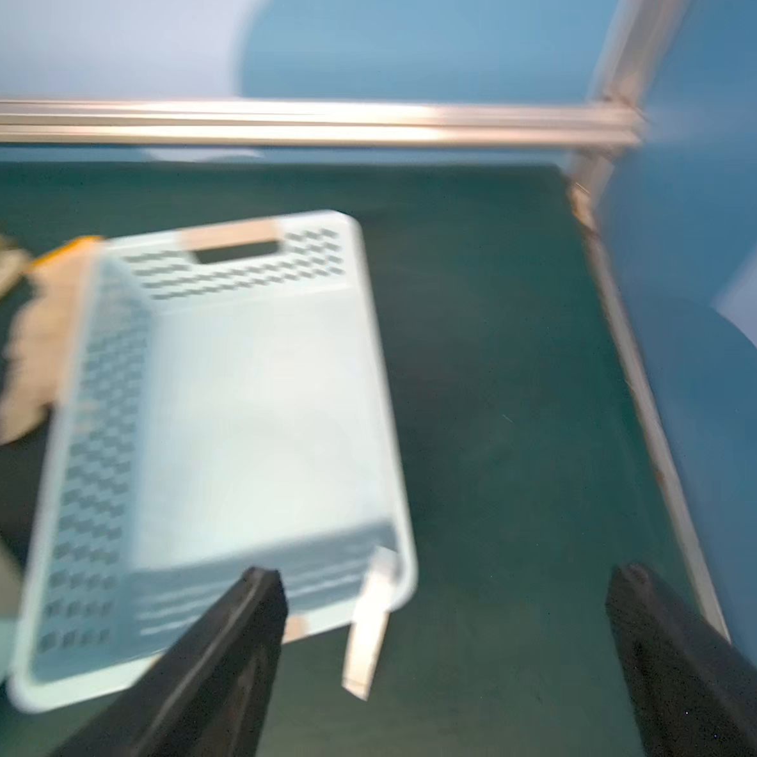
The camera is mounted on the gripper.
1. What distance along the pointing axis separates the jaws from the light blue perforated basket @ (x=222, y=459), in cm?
21.9 cm
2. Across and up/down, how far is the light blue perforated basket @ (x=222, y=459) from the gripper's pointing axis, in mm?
183 mm left; 149 mm down
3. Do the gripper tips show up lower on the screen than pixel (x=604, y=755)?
no
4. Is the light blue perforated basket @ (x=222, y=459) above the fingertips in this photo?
yes
